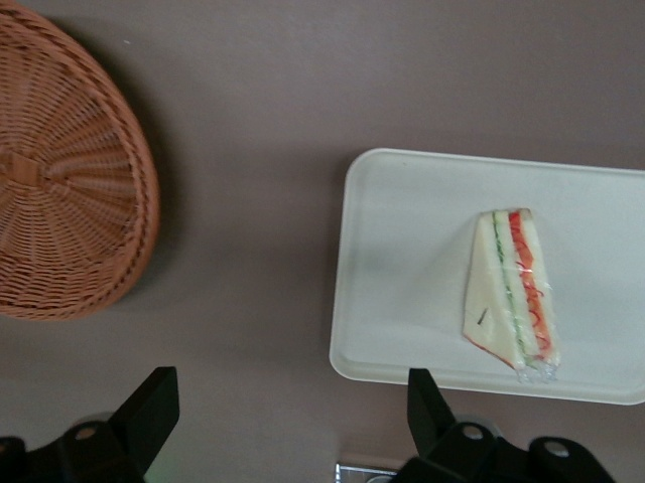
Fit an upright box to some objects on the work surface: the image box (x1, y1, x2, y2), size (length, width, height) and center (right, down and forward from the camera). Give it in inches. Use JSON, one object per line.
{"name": "clear plastic object", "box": [464, 208, 560, 381], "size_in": [5.0, 2.1, 4.5], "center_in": [6.8, 1.9, 13.8]}

